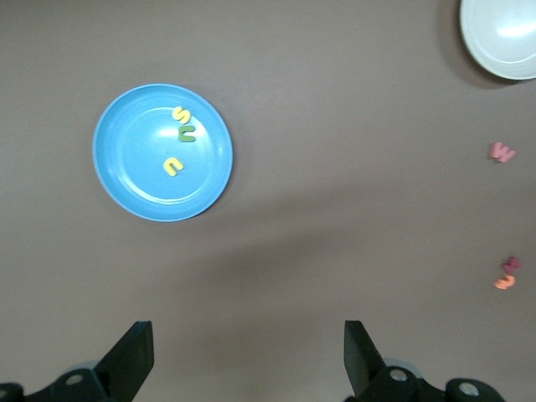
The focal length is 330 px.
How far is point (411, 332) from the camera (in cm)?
56.8
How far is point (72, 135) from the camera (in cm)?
48.0
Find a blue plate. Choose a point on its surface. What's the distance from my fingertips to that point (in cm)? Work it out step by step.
Where the fingertips would meet: pixel (250, 327), depth ≈ 16.4 cm
Blue plate: pixel (162, 146), depth ≈ 48.3 cm
Ahead = object depth - fingertip depth = 48.3 - 16.4 = 31.9 cm
Right of the fingertips ≈ -15.0 cm
Down from the fingertips ≈ -14.8 cm
Distance = √(ahead² + right² + down²) = √(31.9² + (-15.0)² + (-14.8)²) = 38.2 cm
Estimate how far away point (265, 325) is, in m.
0.550
